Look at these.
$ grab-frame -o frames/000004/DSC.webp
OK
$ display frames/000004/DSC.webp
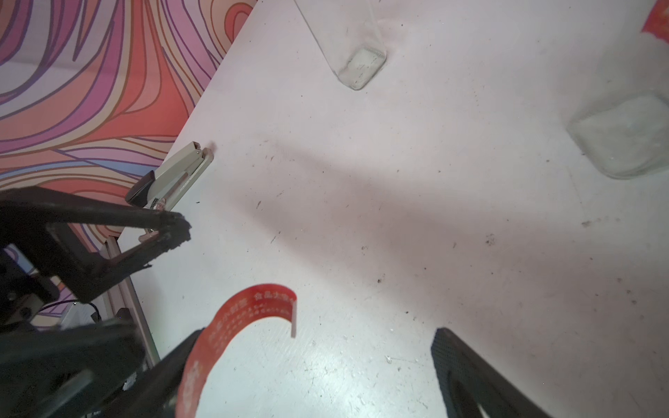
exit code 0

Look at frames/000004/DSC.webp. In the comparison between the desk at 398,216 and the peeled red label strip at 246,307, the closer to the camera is the peeled red label strip.
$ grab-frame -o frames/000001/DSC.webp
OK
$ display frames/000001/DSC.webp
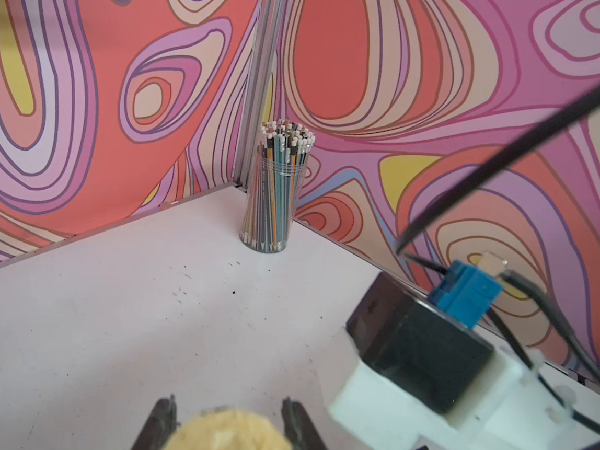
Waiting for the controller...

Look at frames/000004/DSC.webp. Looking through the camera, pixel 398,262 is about 20.8 cm away.
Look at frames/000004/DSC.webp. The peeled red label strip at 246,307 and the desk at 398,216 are 15.4 cm apart.
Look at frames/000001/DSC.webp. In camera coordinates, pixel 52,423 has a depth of 27.6 cm.
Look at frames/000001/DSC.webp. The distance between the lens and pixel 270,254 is 58.8 cm.
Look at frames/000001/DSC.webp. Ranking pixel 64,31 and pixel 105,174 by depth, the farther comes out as pixel 105,174.
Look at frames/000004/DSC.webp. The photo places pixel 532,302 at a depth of 16.2 cm.
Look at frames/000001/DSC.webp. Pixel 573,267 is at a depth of 58.1 cm.
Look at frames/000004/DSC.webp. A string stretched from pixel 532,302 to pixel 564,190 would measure 7.8 cm.
